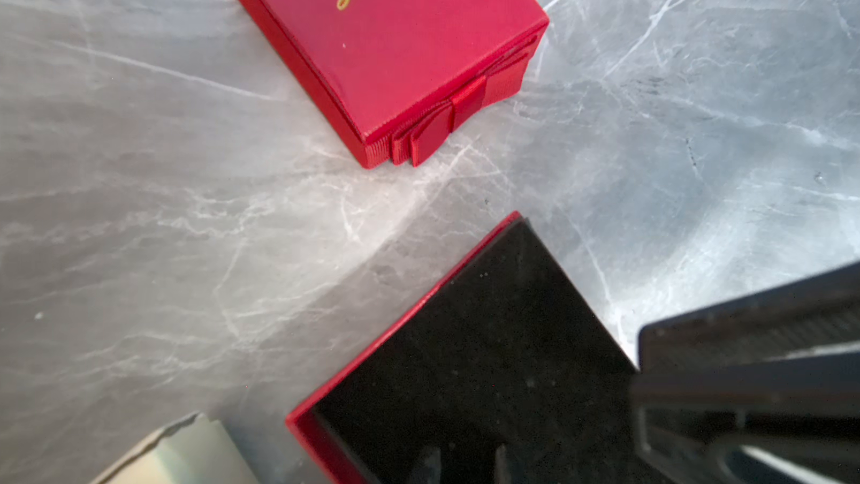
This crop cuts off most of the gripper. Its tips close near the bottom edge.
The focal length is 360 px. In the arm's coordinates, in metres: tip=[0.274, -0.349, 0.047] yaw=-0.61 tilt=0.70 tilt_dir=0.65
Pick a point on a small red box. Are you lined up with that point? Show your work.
Small red box: pixel (406, 31)
Where the gripper would land, going straight down: (469, 464)
Error right in the image ≈ -0.020 m
Error up in the image ≈ 0.124 m
Image right, in the arm's axes = (cos(yaw), sin(yaw)) = (cos(-0.61), sin(-0.61)) = (0.820, -0.573)
Image up, in the arm's axes = (-sin(yaw), cos(yaw)) = (0.573, 0.820)
Move = error right × image right + error up × image up = -0.020 × (0.820, -0.573) + 0.124 × (0.573, 0.820) = (0.055, 0.113) m
New position = tip + move = (0.274, -0.349) + (0.055, 0.113) = (0.329, -0.236) m
Length of the move = √(0.055² + 0.113²) = 0.126 m
Lined up (within 0.02 m)? 0.126 ≥ 0.02, so no
